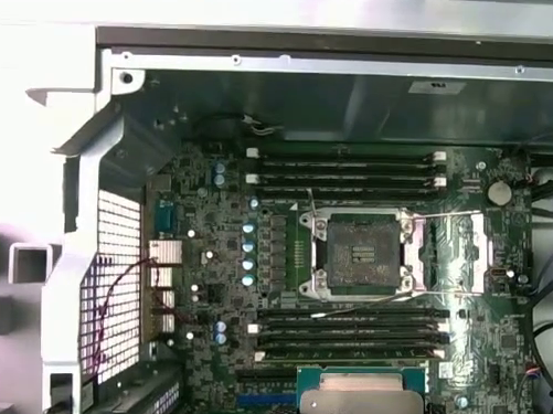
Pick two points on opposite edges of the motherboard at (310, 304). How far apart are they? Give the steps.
Real size ≈ 29.7 cm
Opposite edges: (150, 305), (522, 304)
Apparent size = sqrt((522 - 150)^2 + (305 - 304)^2) = 372 px
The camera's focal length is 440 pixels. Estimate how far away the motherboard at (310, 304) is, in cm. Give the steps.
Depth = focal length * real size / apparent size = 440 * 29.7 / 372 = 35.1 cm
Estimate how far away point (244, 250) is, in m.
0.340
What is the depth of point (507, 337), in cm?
36.2
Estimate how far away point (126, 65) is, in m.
0.200
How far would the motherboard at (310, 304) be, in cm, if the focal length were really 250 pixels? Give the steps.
Depth = focal length * real size / apparent size = 250 * 29.7 / 372 = 20.0 cm
